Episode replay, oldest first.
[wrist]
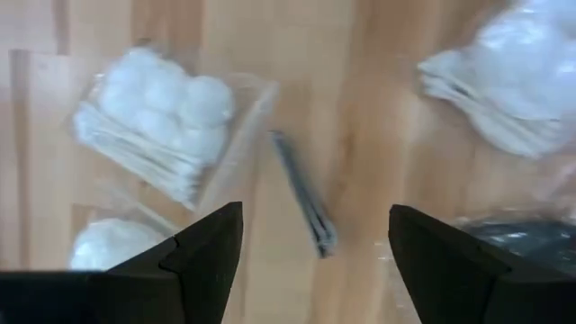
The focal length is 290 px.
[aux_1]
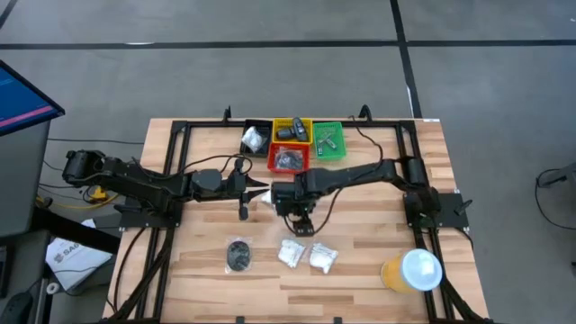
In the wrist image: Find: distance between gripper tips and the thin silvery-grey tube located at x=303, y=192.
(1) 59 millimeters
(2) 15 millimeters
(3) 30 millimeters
(1)
